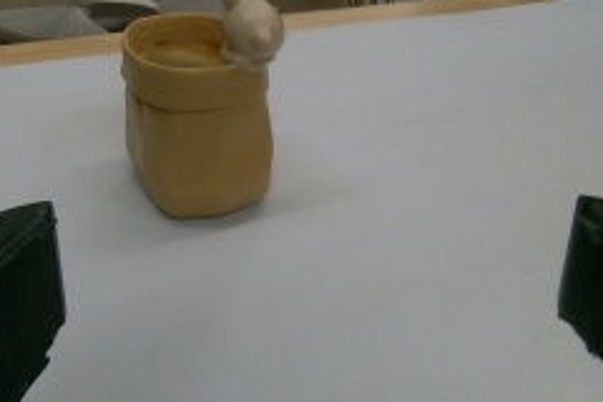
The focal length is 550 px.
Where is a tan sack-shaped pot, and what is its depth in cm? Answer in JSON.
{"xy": [197, 106], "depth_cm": 23.9}
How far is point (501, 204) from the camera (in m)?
0.296
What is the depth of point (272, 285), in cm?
24.0
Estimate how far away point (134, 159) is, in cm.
28.4
